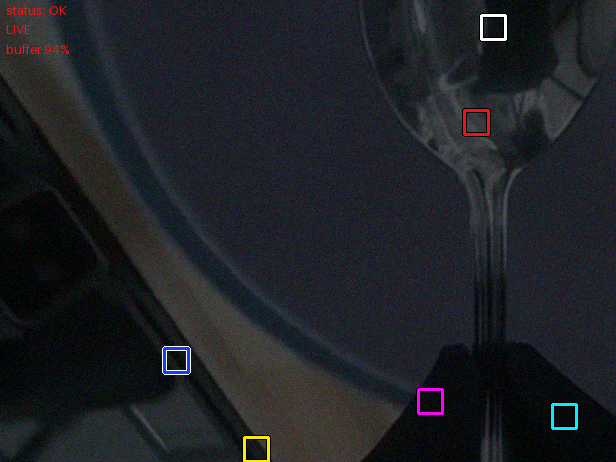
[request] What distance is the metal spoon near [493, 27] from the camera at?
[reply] 9.1 centimetres
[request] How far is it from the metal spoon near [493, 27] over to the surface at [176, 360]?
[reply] 25.2 centimetres
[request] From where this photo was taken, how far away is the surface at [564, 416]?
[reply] 7.1 centimetres
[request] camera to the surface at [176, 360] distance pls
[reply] 30.9 centimetres
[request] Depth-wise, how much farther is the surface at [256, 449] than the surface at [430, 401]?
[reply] 24.0 centimetres
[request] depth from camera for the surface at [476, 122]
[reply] 9.6 centimetres
